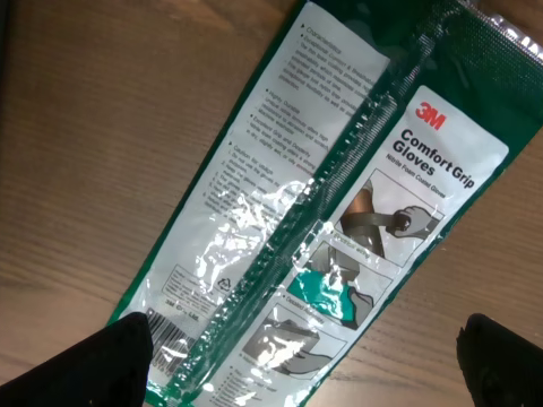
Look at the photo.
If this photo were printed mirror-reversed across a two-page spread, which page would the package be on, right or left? left
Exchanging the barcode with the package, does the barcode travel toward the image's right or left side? right
